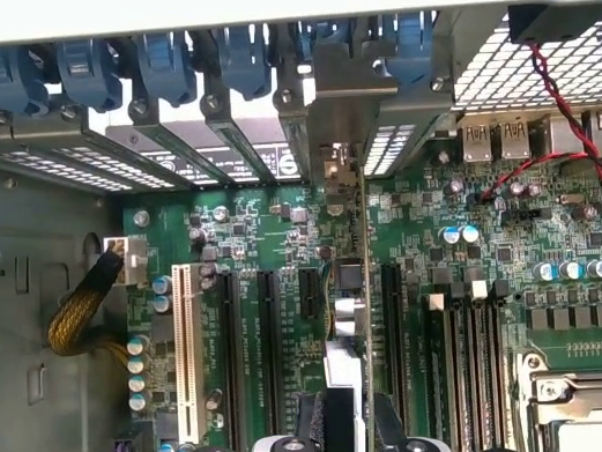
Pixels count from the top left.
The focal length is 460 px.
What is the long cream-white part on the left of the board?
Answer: It is an expansion card slot.
depth of the green motherboard at (495, 254) relative to the blue plastic clips at (161, 65), how much more
(Unit: centimetres) Answer in JSON.
Answer: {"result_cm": 11.2}
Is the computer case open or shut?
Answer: Open
Now find how far the blue plastic clips at (161, 65) is from the green motherboard at (495, 254). (Unit: centimetres) Answer in JSON.
Answer: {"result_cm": 18.1}
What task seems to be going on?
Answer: Installing or removing an expansion card
How far off is the spot at (507, 65) from whoever took this picture, in centimetres? Answer in JSON.
Answer: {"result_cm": 15.0}
